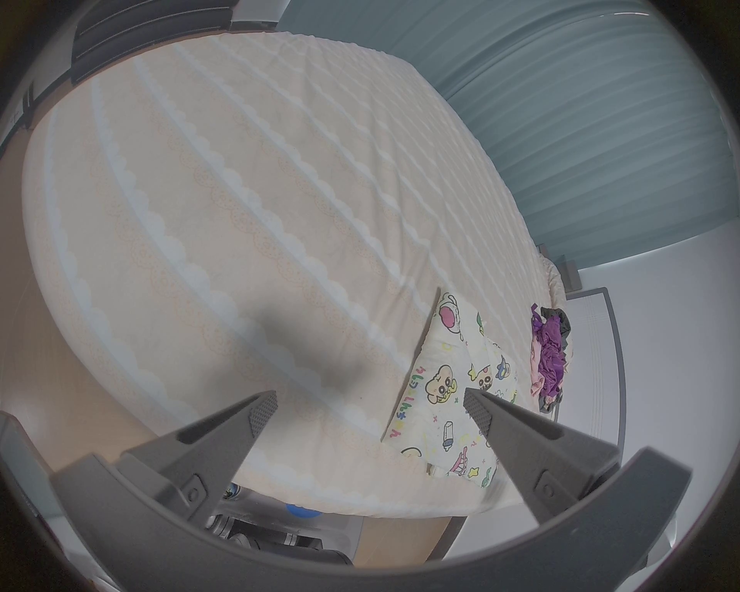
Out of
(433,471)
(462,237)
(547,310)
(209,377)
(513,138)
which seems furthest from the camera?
(513,138)

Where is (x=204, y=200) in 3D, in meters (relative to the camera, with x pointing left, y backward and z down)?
(0.136, -0.127, -0.079)

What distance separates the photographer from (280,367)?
0.464 ft

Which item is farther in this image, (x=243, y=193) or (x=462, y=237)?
(x=462, y=237)

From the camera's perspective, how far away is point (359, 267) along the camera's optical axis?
0.675 feet

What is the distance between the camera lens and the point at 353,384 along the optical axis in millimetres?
174

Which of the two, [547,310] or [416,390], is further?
[547,310]

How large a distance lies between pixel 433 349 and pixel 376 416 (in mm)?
92

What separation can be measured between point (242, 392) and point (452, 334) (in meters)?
0.219

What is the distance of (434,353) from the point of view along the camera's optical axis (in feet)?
0.675

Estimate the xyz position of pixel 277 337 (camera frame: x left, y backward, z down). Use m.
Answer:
(0.071, -0.145, 0.032)

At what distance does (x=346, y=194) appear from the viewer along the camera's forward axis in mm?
216

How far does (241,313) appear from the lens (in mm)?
133

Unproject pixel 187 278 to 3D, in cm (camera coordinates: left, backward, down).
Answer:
(13.1, -11.3, -1.3)

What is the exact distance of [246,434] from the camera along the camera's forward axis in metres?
0.065

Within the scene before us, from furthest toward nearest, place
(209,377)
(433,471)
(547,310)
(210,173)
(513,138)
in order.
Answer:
(513,138) > (547,310) > (433,471) > (210,173) > (209,377)

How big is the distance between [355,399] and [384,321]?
0.084 meters

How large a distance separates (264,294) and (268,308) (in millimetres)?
12

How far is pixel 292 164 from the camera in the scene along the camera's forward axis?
0.182 m

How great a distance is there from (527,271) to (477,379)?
28.89 inches

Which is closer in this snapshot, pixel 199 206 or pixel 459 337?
pixel 199 206

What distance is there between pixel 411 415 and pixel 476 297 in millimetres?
267

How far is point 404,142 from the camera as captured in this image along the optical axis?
33.2 cm
